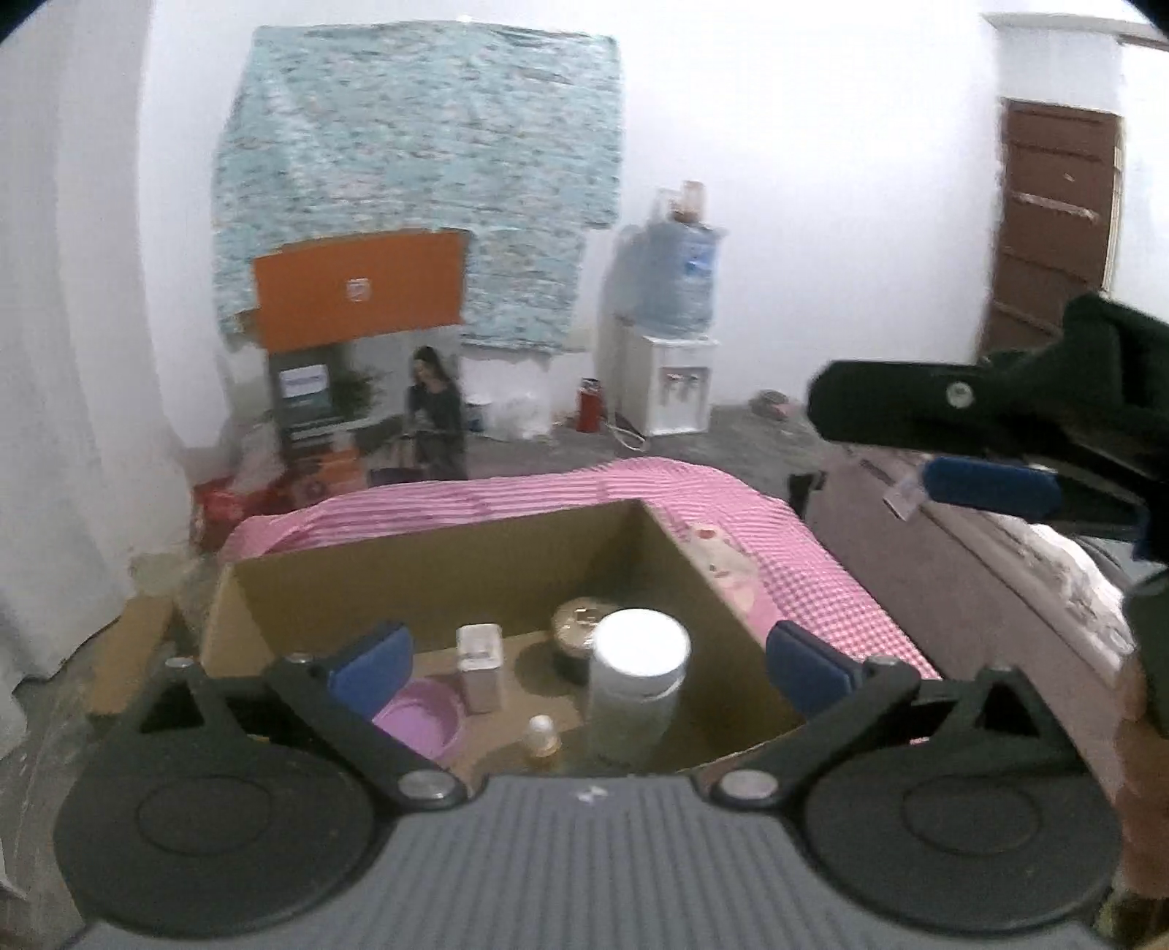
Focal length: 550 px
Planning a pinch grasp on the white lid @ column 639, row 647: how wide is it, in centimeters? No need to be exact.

5cm

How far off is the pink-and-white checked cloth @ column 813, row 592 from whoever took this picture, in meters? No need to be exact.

0.47m

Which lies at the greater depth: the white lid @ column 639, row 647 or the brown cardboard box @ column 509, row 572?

the brown cardboard box

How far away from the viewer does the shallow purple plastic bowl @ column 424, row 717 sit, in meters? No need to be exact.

0.34m

